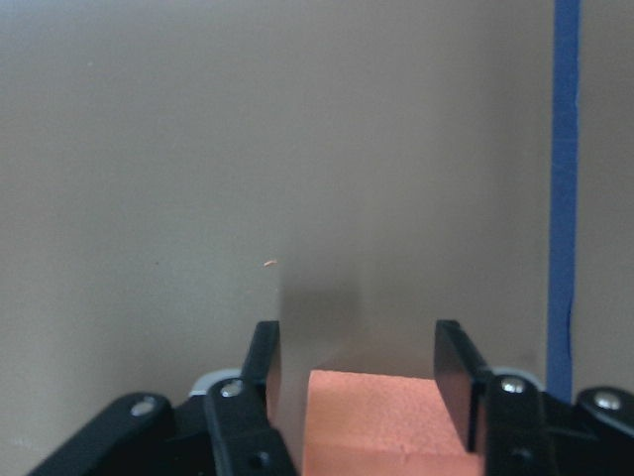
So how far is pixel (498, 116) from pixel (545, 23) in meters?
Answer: Pixel (498, 116) and pixel (545, 23) sit about 0.040 m from each other.
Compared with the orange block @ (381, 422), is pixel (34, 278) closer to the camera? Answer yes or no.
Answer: No
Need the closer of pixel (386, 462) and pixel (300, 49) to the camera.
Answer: Looking at pixel (386, 462) and pixel (300, 49), the camera sits closer to pixel (386, 462).
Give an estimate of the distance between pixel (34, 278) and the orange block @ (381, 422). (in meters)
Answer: Going straight from pixel (34, 278) to the orange block @ (381, 422) covers 0.148 m.
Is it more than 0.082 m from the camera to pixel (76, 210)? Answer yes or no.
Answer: Yes
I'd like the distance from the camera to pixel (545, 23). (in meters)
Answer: Pixel (545, 23) has a depth from the camera of 0.176 m.
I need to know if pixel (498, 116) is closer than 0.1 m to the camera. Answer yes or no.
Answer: No
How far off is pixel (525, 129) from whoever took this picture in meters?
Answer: Seen from the camera, pixel (525, 129) lies at a depth of 0.177 m.
